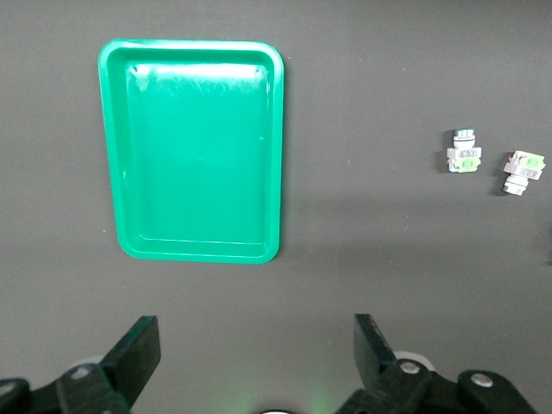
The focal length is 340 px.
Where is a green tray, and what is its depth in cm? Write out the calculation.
Pixel: (194, 107)
Endpoints: (186, 260), (191, 41)
Size in the image = √((191 - 186)² + (260 - 41)²) = 219 px
True size ≈ 32.8 cm
Distance = focal length × true size / size in the image = 340 × 32.8 / 219 = 50.9 cm
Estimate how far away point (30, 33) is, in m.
0.49
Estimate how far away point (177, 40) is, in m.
0.46
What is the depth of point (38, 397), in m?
0.10
